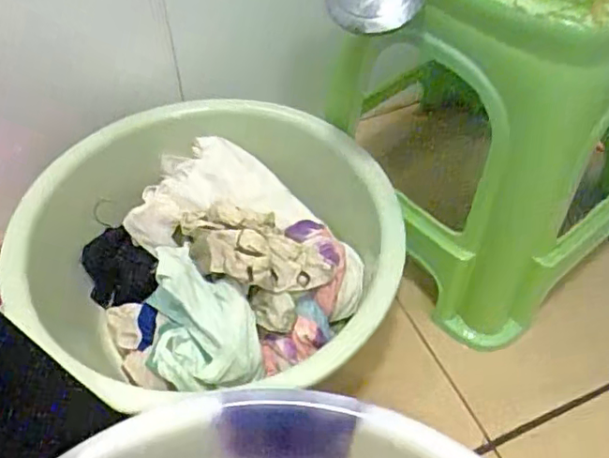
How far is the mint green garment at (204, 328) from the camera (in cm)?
57.5
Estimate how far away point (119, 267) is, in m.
0.632
